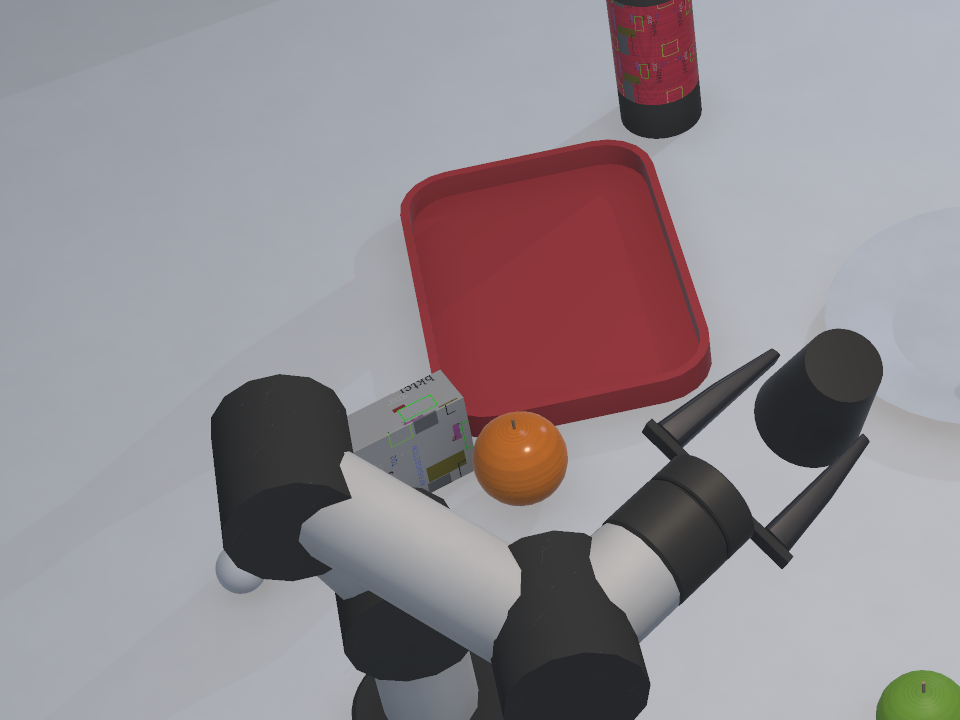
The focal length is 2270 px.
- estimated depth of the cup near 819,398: 4.7 ft
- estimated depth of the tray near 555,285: 6.5 ft
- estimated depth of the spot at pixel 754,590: 5.6 ft
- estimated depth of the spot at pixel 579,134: 6.9 ft
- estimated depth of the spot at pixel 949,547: 5.6 ft
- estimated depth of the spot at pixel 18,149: 7.3 ft
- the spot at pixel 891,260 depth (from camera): 6.3 ft
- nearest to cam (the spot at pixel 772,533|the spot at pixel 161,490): the spot at pixel 772,533
